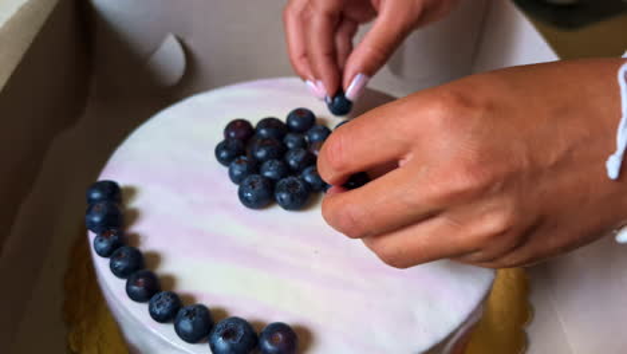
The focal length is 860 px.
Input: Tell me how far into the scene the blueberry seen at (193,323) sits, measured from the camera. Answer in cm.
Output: The blueberry seen at (193,323) appears at a camera distance of 34.3 cm.
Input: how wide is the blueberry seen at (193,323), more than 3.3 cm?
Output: no
